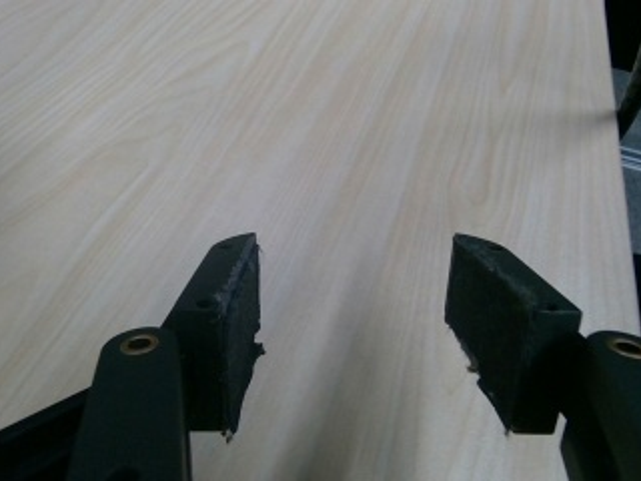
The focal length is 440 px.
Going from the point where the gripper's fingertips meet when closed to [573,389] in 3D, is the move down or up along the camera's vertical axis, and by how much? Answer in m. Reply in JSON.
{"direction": "down", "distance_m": 0.017}

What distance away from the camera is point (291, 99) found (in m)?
0.256

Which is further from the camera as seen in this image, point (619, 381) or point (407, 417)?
point (407, 417)

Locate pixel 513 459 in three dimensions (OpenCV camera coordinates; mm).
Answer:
(64, 72, 142)

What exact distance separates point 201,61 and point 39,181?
12.5 cm

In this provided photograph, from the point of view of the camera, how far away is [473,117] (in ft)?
0.830

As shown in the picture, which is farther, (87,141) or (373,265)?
(87,141)

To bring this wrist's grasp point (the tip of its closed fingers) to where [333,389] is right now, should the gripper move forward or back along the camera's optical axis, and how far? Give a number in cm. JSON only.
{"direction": "forward", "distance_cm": 4.0}

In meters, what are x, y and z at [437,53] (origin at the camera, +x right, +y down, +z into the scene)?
(0.079, -0.127, 0.294)

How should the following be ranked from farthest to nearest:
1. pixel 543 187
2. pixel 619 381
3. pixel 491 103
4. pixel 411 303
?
pixel 491 103
pixel 543 187
pixel 411 303
pixel 619 381

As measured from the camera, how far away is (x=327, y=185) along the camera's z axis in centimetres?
21.4

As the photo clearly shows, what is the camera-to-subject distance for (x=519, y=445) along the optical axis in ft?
0.476

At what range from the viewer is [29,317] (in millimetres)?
164

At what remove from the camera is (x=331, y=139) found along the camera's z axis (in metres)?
0.235

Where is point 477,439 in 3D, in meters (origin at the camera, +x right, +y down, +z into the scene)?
(0.053, 0.067, 0.146)

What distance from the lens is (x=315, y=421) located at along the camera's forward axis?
0.147 m

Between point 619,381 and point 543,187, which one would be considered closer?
point 619,381

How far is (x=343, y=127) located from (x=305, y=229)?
0.076 metres

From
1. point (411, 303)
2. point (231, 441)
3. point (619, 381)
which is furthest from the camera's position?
point (411, 303)

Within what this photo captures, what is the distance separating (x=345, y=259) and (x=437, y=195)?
0.061 meters

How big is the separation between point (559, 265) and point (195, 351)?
0.173 meters

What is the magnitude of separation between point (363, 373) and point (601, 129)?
0.685ft

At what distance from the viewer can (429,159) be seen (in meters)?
0.229

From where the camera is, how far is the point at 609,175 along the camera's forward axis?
229mm

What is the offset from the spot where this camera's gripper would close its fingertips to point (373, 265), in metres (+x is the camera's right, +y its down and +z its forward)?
(0.014, 0.003, 0.073)

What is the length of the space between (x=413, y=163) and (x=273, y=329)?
0.381 ft

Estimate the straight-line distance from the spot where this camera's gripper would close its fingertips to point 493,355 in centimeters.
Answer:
4.2
